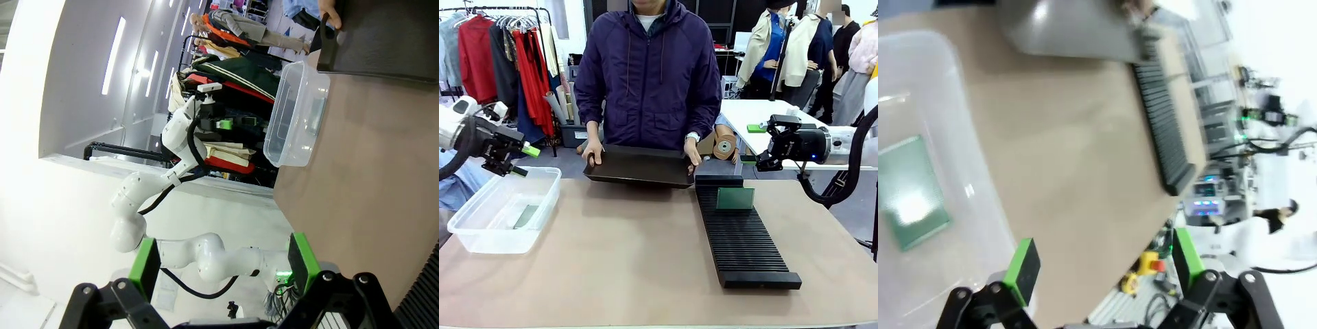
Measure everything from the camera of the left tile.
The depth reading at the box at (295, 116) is 2.2 ft.
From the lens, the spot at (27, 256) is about 6.7 ft away.
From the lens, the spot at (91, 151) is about 7.0 ft away.
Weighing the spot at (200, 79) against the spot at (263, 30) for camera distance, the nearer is the spot at (200, 79).
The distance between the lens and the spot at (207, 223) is 6.6 ft.
